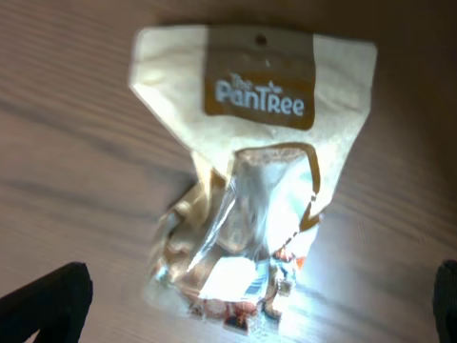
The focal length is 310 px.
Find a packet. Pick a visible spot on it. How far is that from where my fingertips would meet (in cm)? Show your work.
Where the fingertips would meet: pixel (233, 281), depth ≈ 9.5 cm
Packet: pixel (255, 90), depth ≈ 18.0 cm
Forward = object depth - fingertip depth = 18.0 - 9.5 = 8.5 cm
Right of the fingertips ≈ 1.2 cm
Down from the fingertips ≈ -8.1 cm
Distance = sqrt(forward^2 + right^2 + down^2) = sqrt(8.5^2 + 1.2^2 + (-8.1)^2) = 11.8 cm
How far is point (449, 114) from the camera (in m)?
0.207
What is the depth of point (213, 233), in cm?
19.5
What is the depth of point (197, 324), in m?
0.265
